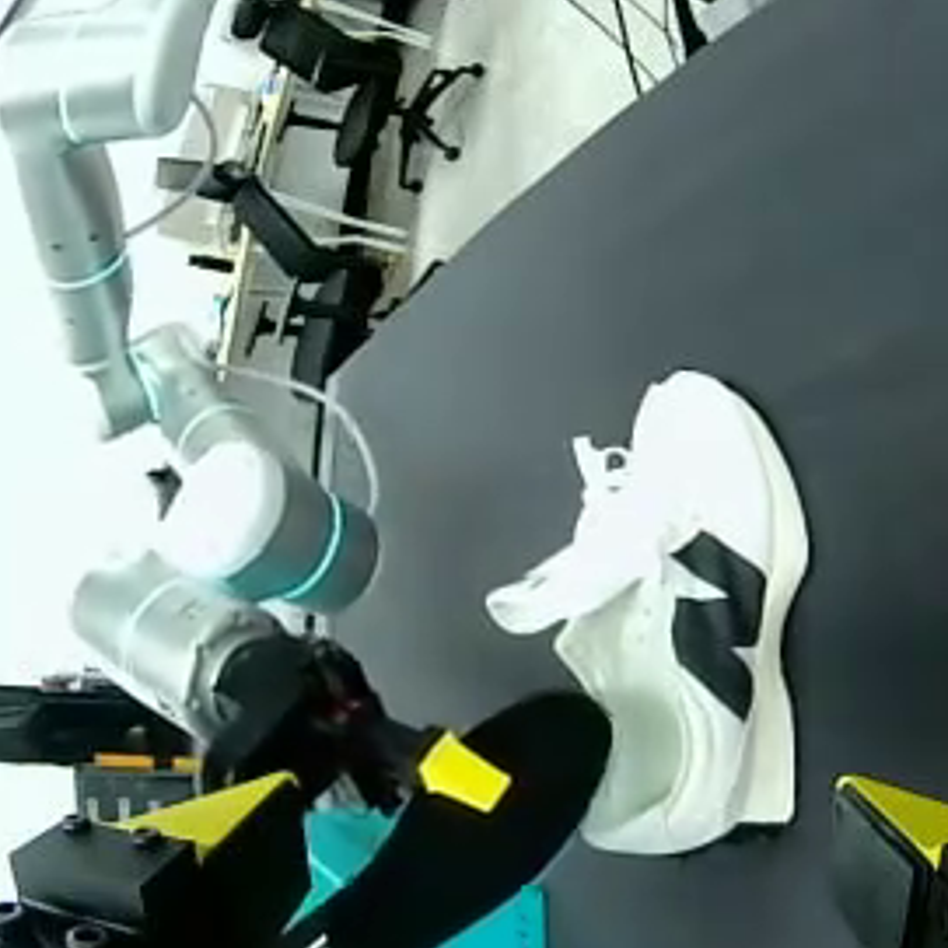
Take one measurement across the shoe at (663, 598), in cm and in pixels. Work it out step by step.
Physical size ≈ 24.2 cm
Edges: (600, 448), (757, 822)
Apparent size = sqrt((757 - 600)^2 + (822 - 448)^2) = 406 px
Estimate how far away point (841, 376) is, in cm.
41.1
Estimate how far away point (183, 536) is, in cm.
48.8
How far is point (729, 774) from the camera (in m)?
0.378
